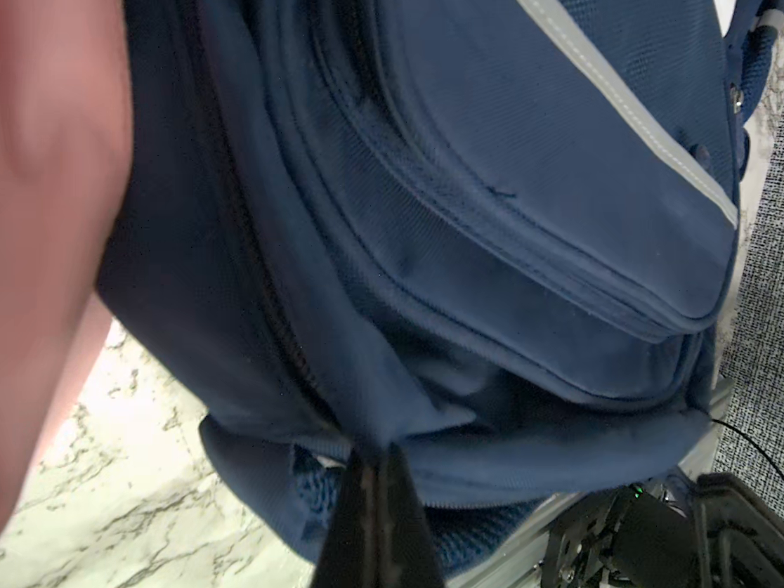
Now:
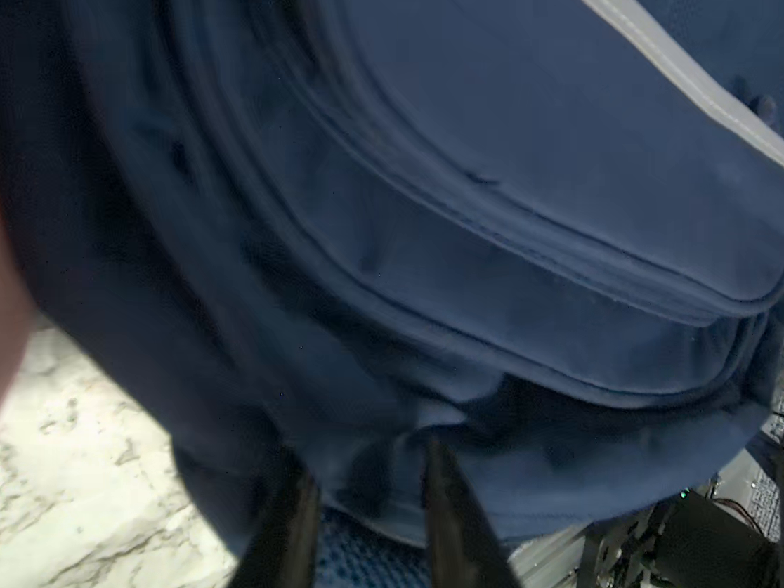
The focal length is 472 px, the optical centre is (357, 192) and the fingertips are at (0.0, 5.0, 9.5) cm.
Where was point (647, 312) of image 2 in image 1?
[614, 326]
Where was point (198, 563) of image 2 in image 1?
[221, 524]
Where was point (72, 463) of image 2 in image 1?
[129, 425]
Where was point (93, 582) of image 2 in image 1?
[137, 532]
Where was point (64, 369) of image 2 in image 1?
[131, 344]
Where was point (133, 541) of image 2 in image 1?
[170, 498]
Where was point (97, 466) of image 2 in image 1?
[148, 430]
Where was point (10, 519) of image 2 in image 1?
[78, 470]
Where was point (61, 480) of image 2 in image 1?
[120, 439]
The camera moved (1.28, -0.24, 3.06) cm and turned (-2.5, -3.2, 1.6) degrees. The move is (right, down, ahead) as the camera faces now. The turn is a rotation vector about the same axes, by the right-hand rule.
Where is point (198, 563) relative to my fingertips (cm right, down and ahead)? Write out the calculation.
Same point in image 1: (221, 524)
Lens distortion: small
Corrected for the turn = (221, 524) rotated by (2.5, 3.2, -1.6) degrees = (261, 493)
Shift in y = 493 − 563 = -70 px
Pixels from centre = 493 − 192 = 301 px
Depth = (focal length × move down − pixels from centre × move ahead) / shift = (472 × (-0.24) − 301 × 3.06) / (-70) = (-113.28 − 921.06) / (-70) = -1034.34 / (-70) = 14.8 cm
Right of the camera ≈ -5.0 cm
Down from the camera ≈ 10.9 cm
From the fingertips = (right, down, depth) − fingertips = (-5.0, 10.9, 14.8) − (0.0, 5.0, 9.5) = (-5.0, 5.9, 5.3) cm
If I closed now, would that point be between the fingertips? no
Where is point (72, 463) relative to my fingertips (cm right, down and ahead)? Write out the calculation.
Same point in image 1: (129, 425)
Lens distortion: small
Corrected for the turn = (129, 425) rotated by (2.5, 3.2, -1.6) degrees = (171, 400)
Shift in x = 171 − 72 = 99 px
Pixels from centre = 171 − 357 = -186 px
Depth = (focal length × move right − pixels from centre × move ahead) / shift = (472 × 1.28 − (-186) × 3.06) / 99 = (604.16 − (-569.16)) / 99 = 1173.32 / 99 = 11.9 cm
Right of the camera ≈ -7.3 cm
Down from the camera ≈ 6.4 cm
From the fingertips = (right, down, depth) − fingertips = (-7.3, 6.4, 11.9) − (0.0, 5.0, 9.5) = (-7.3, 1.4, 2.4) cm
If I closed now, would that point be between the fingertips? no
